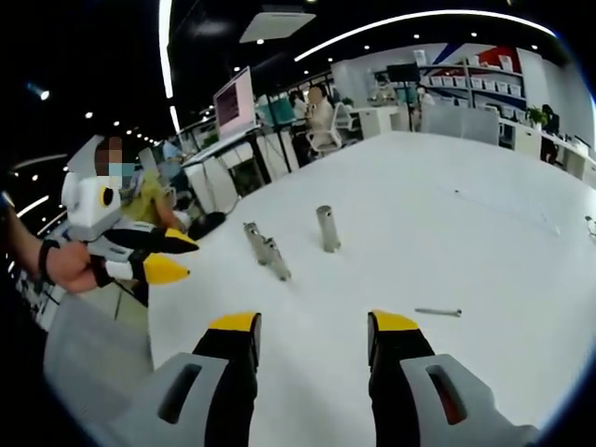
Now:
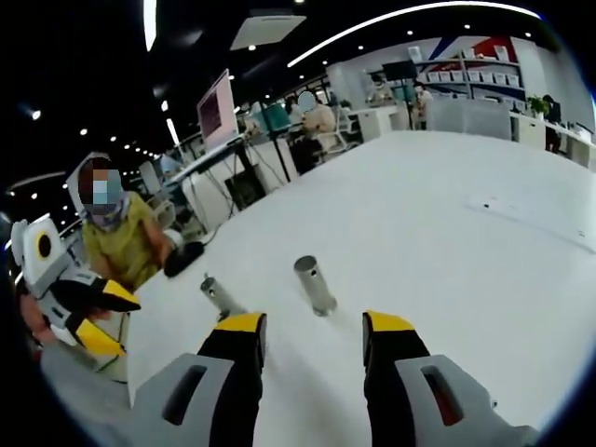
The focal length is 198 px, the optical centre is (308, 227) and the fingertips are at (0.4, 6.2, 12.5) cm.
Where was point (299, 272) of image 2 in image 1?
[318, 214]
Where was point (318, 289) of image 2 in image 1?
[330, 228]
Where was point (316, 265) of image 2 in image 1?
[330, 210]
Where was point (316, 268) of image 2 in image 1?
[330, 212]
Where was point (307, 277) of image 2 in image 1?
[324, 218]
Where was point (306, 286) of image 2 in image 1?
[322, 224]
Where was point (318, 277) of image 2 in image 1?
[331, 220]
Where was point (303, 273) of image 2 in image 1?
[321, 214]
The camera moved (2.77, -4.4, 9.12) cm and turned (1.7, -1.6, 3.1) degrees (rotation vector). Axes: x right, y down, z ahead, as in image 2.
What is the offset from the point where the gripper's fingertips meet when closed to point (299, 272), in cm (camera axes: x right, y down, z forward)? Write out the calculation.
Same point in image 1: (318, 214)
Lens distortion: small
With the camera's turn undone = (318, 214) rotated by (-1.7, 1.6, -3.1) degrees = (323, 219)
Shift in y = 219 - 272 = -53 px
Pixels from centre = 219 - 227 = -8 px
Depth = (focal length · move down - pixels from centre · move ahead) / shift = (198 · (-4.4) - (-8) · 9.12) / (-53) = (-871.2 - (-72.96)) / (-53) = -798.24 / (-53) = 15.1 cm
Right of the camera = (x - centre x) · depth / focal length = (299 - 308) · 15.1 / 198 = -0.7 cm
Down from the camera = (y - centre y) · depth / focal length = (272 - 227) · 15.1 / 198 = 3.4 cm
From the fingertips = (right, down, depth) - fingertips = (-0.7, 3.4, 15.1) - (0.4, 6.2, 12.5) = (-1.1, -2.8, 2.6) cm
Between the fingers? no
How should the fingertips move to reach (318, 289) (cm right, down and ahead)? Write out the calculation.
Same point in image 1: (330, 228)
Lens distortion: small
With the camera's turn undone = (330, 228) rotated by (-1.7, 1.6, -3.1) degrees = (336, 233)
Shift in y = 233 - 289 = -56 px
Pixels from centre = 233 - 227 = 6 px
Depth = (focal length · move down - pixels from centre · move ahead) / shift = (198 · (-4.4) - 6 · 9.12) / (-56) = (-871.2 - 54.72) / (-56) = -925.92 / (-56) = 16.5 cm
Right of the camera ≈ 0.9 cm
Down from the camera ≈ 5.4 cm
From the fingertips = (right, down, depth) - fingertips = (0.9, 5.4, 16.5) - (0.4, 6.2, 12.5) = (0.5, -0.8, 4.0) cm
Between the fingers? no
